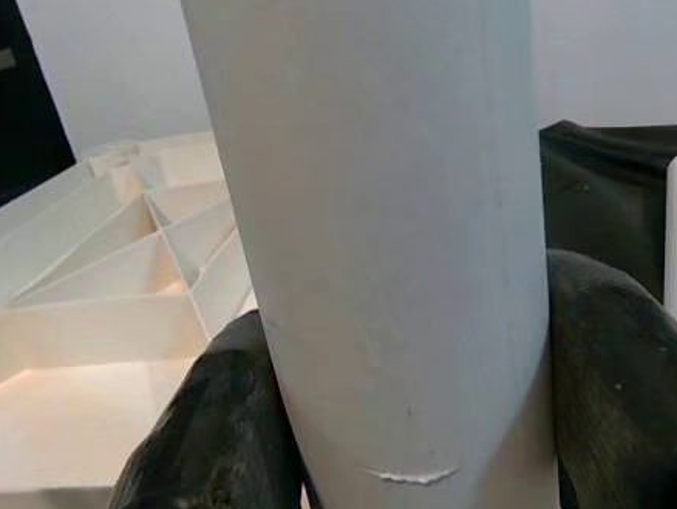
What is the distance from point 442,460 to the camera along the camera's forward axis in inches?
2.68

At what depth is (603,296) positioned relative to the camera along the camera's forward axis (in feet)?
0.228

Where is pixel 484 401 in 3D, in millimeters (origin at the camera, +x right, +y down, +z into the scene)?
(15, 16, 67)

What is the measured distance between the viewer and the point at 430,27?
0.054 meters

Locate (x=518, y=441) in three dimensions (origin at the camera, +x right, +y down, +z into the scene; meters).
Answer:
(0.020, 0.021, 0.071)

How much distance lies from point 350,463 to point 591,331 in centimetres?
3.0

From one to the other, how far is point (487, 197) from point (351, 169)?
0.54 inches

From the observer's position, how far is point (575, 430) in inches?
2.70

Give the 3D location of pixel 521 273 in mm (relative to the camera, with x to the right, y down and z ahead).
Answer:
(19, 2, 65)

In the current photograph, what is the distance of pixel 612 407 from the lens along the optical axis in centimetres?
6.0

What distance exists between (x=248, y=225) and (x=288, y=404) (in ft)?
0.071

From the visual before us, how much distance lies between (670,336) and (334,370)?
34 mm

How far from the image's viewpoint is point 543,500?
0.076 meters

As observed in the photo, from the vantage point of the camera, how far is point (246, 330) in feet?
0.254

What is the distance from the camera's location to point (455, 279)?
61mm

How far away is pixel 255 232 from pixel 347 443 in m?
0.025

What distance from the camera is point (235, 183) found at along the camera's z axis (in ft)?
0.211
